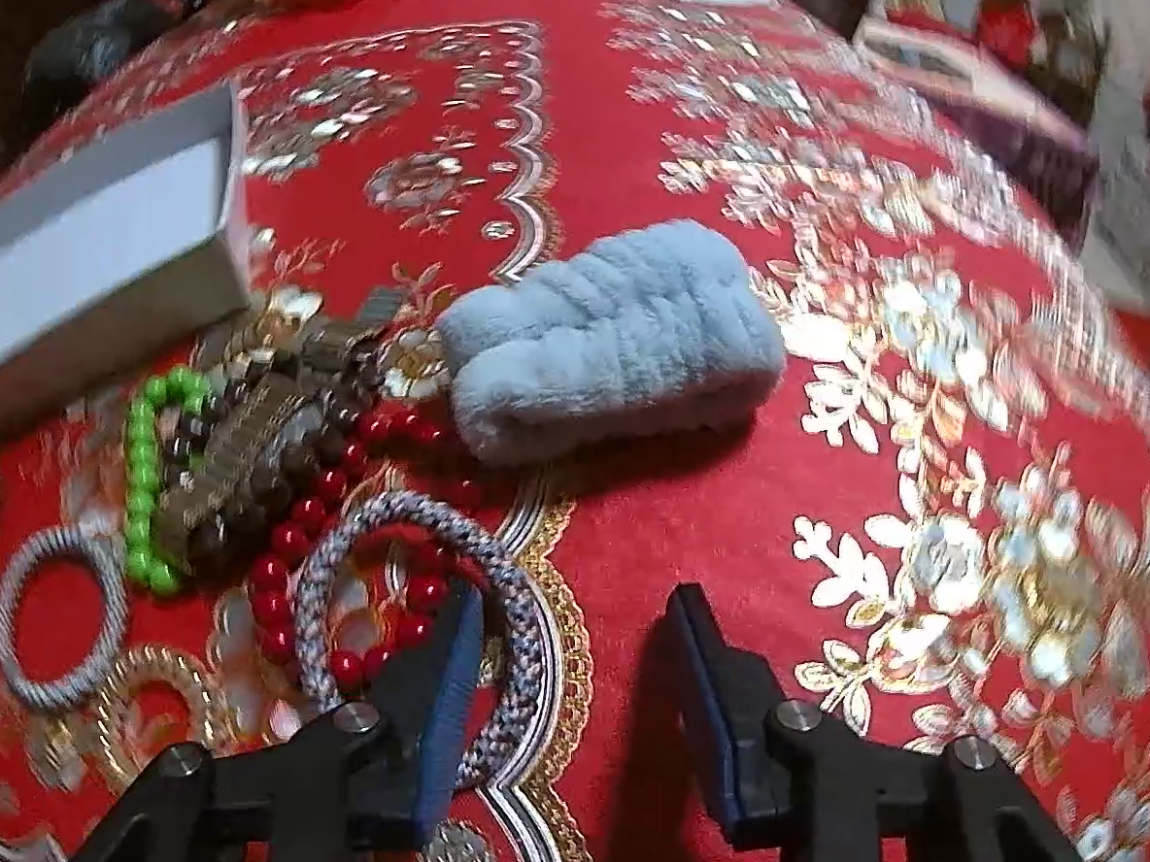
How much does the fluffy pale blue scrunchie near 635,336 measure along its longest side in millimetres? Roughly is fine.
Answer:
78 mm
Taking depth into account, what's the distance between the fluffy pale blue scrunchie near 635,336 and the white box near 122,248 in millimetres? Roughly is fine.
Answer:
264 mm
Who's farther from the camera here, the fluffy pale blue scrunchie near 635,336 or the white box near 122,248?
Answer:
the white box
